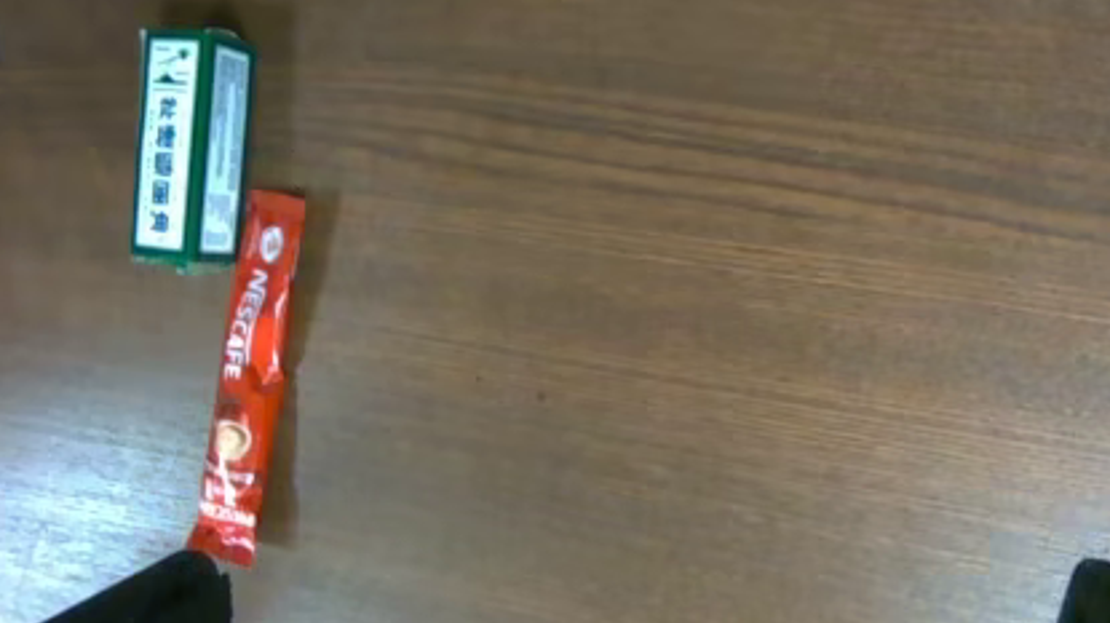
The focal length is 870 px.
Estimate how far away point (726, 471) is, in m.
0.327
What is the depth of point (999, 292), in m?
0.303
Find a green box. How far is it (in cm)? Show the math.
Position in the image: (199, 60)
Edge pixels: (186, 266), (199, 31)
Size in the image = √((199 - 186)² + (266 - 31)²) = 235 px
True size ≈ 9.3 cm
Distance = focal length × true size / size in the image = 870 × 9.3 / 235 = 34.4 cm
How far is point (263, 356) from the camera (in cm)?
36.1
